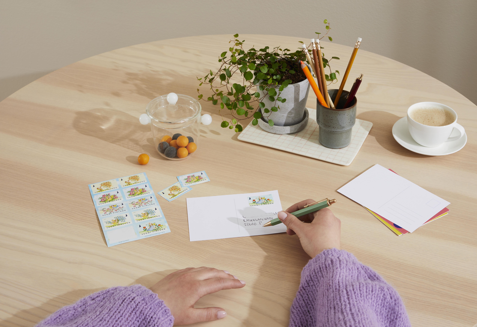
Lengthwise, the blank white postcard @ (394, 197) comes in at around 0.161 meters.
The estimated width of the green pen @ (305, 211) is 0.011 meters.
The width of the pencil @ (347, 70) is 0.006 meters.
The actual length of the white saucer @ (421, 149) is close to 0.130 meters.
From the lens, the green pen @ (305, 211) is about 0.888 meters away.
The width across the glass candy jar works out to 0.112 meters.
In this image, the depth of the white ceramic tray is roughly 1.081 meters.
